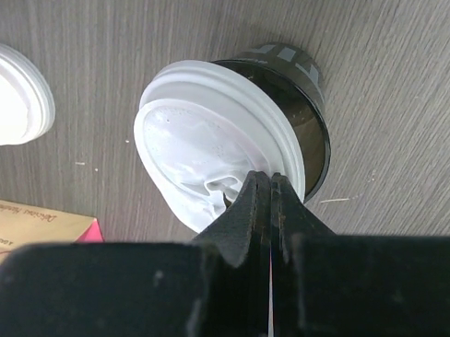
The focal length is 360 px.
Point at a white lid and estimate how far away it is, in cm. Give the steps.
Location: (17, 99)
Opposite edges: (17, 52), (17, 144)
Span in the image = 144 − 52 = 92 px
Physical span ≈ 8.0 cm
Distance from the camera = focal length × physical span / span in the image = 360 × 8.0 / 92 = 31.3 cm
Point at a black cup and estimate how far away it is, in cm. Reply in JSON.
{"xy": [281, 68], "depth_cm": 17.7}
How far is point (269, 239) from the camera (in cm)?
8.4
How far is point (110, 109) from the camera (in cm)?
30.9
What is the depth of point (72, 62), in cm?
29.5
